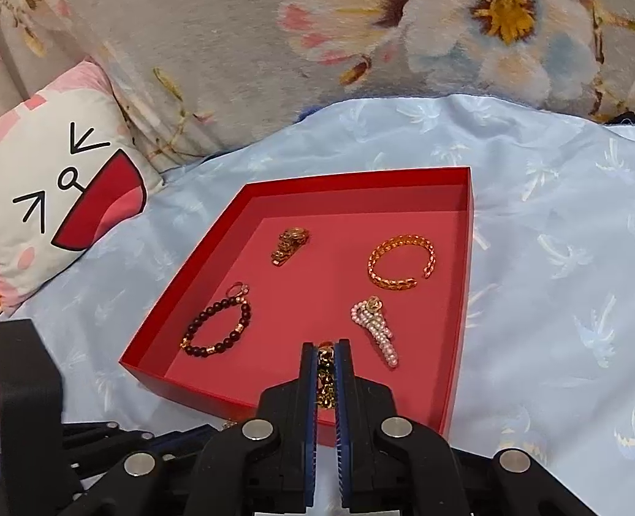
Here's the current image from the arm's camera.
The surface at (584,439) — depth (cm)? 16.1 centimetres
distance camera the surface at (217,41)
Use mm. 432 millimetres
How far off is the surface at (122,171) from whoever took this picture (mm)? 553 millimetres
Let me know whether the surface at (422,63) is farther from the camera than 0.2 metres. yep
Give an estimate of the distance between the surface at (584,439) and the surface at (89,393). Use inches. 16.0 inches
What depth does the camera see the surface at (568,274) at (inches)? 9.7 inches
